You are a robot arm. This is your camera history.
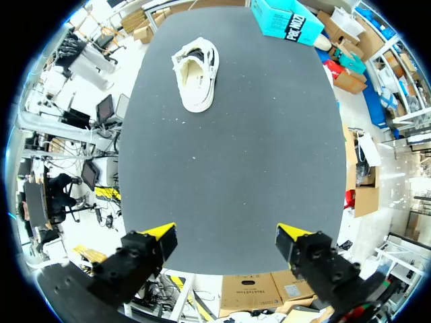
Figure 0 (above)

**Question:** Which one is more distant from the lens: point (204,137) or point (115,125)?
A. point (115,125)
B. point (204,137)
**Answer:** A.

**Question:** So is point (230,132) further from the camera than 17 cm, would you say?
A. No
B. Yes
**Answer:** B.

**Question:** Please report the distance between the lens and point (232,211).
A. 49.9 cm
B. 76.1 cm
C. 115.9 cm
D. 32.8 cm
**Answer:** D.

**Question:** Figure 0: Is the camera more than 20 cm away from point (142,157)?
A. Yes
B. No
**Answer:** A.

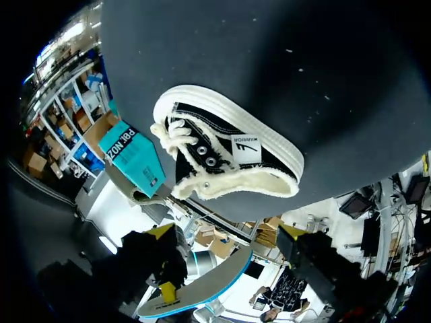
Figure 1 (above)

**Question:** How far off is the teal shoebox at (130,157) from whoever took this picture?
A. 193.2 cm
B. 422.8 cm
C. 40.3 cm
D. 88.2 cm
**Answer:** C.

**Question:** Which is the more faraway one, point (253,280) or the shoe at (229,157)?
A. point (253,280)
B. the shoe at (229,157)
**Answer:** A.

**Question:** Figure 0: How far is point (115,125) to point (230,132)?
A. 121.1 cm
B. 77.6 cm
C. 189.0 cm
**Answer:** A.

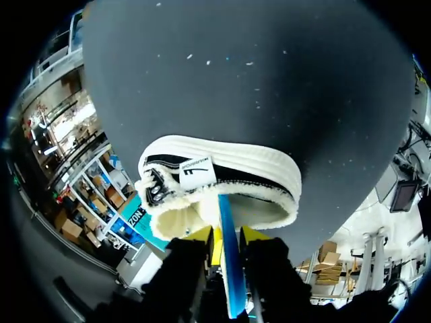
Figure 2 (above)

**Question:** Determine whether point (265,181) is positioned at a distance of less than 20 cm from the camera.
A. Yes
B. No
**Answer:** A.

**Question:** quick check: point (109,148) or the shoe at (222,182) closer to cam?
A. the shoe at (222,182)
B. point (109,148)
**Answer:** A.

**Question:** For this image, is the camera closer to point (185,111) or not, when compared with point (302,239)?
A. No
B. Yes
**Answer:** B.

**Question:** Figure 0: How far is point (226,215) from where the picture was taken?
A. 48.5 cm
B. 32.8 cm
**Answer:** B.

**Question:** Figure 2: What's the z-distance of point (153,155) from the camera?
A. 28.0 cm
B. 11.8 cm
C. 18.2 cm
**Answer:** C.

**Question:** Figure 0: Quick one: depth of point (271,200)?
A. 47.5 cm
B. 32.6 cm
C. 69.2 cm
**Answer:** B.

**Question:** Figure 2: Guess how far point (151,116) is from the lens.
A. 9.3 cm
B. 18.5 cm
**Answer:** B.

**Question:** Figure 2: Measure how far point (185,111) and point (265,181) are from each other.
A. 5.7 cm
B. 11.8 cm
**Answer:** B.

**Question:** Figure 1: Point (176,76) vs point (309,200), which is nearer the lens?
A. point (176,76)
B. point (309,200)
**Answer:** A.

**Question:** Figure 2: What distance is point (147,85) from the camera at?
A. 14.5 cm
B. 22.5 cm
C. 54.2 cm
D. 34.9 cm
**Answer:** A.

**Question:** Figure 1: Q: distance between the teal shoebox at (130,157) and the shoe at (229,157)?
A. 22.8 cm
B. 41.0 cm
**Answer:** B.

